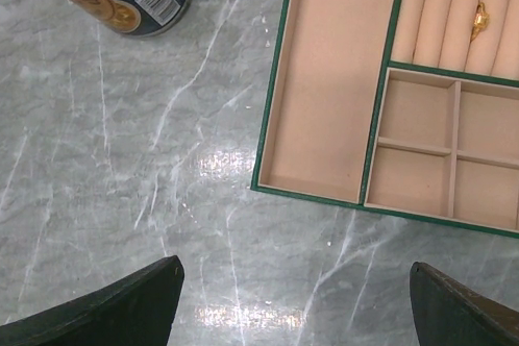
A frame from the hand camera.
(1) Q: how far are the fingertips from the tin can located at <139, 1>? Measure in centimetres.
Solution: 18.9 centimetres
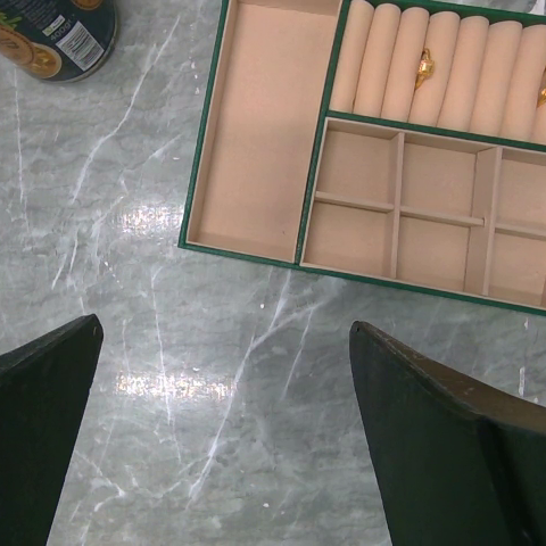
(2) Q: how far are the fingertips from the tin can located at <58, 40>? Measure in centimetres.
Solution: 18.6 centimetres
